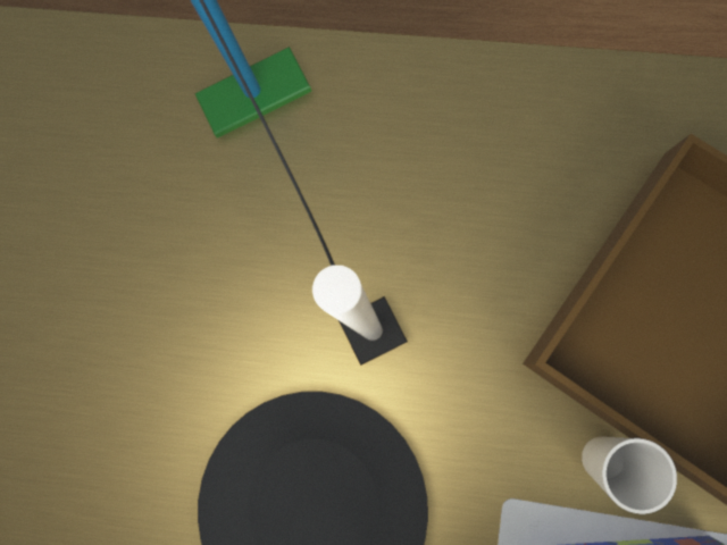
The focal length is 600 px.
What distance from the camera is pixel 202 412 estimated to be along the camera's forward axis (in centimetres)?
68.1

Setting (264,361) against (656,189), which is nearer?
(656,189)

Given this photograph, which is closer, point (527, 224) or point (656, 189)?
point (656, 189)

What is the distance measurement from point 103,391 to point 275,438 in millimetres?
207

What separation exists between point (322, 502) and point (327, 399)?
0.366 feet

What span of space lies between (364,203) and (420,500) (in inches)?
13.14

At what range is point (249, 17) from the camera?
1555 millimetres

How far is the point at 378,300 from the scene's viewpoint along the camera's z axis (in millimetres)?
673

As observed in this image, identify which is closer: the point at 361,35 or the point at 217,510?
the point at 217,510

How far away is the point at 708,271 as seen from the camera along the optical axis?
0.669m

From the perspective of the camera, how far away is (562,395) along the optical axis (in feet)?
2.173

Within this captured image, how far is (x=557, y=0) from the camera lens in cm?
151.6

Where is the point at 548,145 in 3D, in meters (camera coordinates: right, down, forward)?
(0.215, -0.147, 0.703)

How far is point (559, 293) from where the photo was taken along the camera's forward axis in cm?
67.8

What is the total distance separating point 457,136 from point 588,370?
0.304m

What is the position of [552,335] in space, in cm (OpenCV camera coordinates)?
(19.4, 6.5, 61.9)

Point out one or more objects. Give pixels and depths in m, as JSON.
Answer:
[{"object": "cup", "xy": [632, 472], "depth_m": 0.624}]

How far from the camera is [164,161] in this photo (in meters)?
0.725
